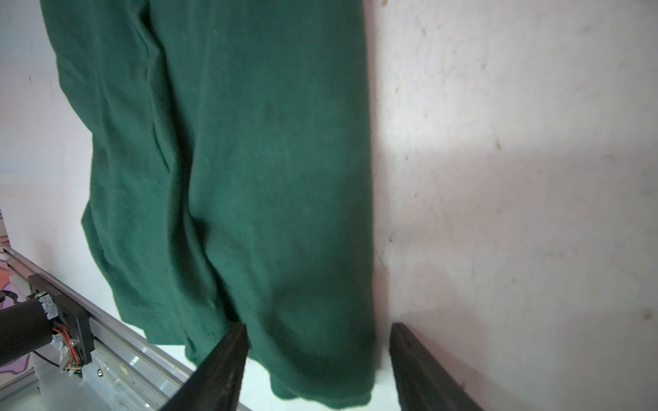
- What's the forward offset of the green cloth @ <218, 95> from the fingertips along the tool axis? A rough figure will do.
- roughly 5cm
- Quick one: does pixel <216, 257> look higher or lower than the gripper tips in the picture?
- higher
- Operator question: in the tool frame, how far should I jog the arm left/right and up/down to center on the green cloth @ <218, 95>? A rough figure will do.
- 4cm to the left; 8cm up
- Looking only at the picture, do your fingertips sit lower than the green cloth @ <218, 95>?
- yes
